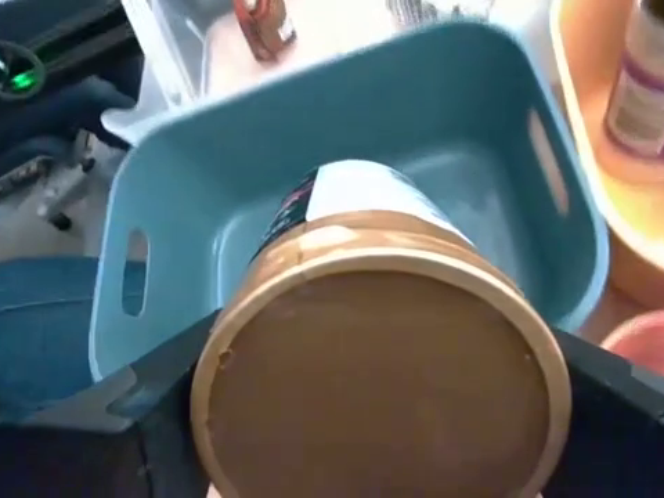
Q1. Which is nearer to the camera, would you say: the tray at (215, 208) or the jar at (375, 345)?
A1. The jar.

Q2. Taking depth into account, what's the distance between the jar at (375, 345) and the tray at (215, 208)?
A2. About 22.6 centimetres.

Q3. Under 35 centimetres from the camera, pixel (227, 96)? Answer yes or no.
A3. Yes.

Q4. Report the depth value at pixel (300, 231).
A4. About 8.5 centimetres.

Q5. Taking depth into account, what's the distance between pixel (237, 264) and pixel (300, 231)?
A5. About 20.4 centimetres.

